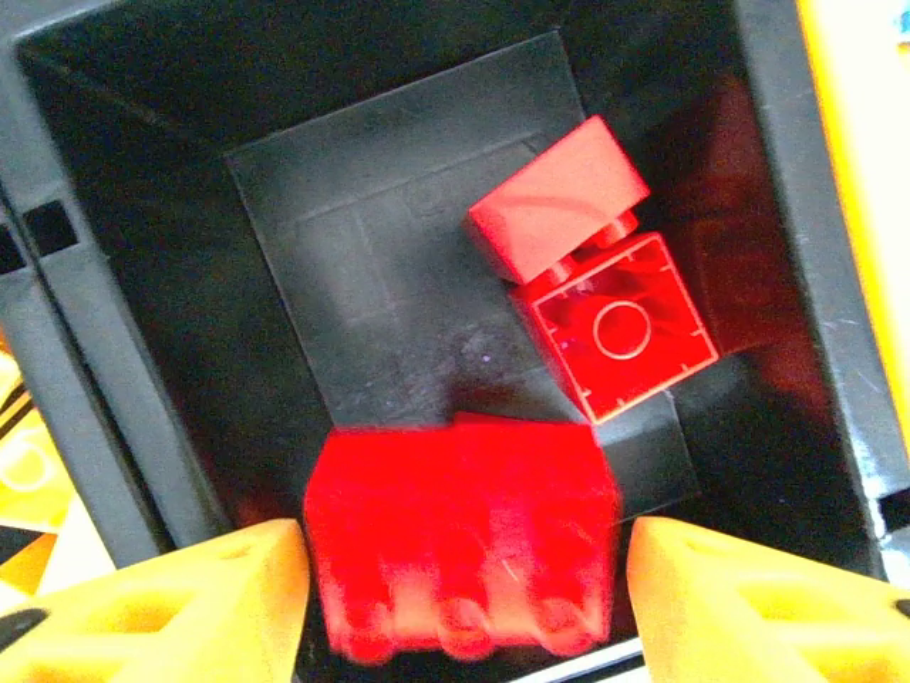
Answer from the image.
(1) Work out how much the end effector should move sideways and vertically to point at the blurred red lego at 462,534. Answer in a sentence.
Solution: Move the gripper 0 millimetres left and 12 millimetres up.
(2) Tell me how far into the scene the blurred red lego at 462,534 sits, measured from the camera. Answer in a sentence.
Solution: It's 80 millimetres away.
